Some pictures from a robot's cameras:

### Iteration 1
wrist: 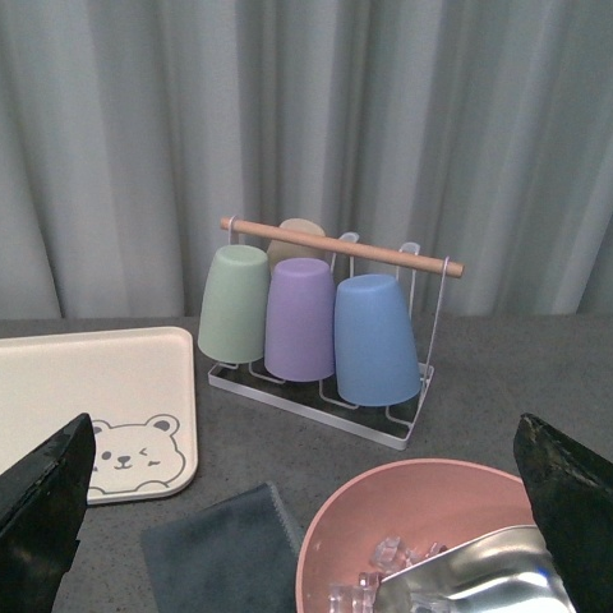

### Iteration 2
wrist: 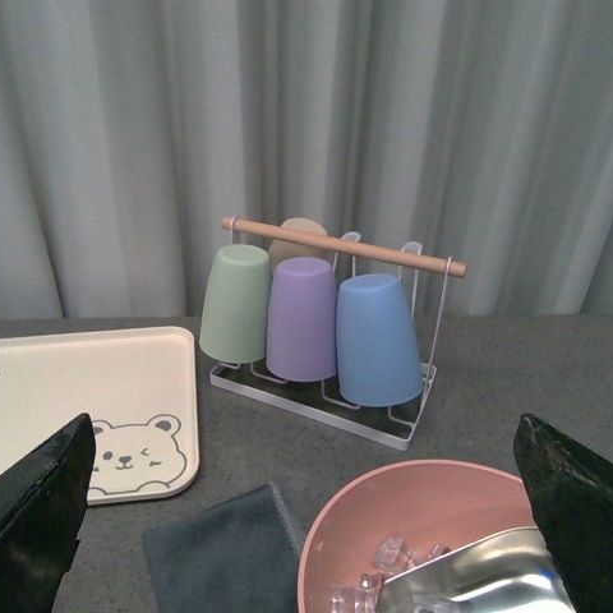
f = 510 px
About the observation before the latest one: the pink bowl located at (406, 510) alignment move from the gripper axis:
9.9 cm right / 22.8 cm down
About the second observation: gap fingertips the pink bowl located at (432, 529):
31.2 cm
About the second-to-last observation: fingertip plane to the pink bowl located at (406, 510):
16.3 cm
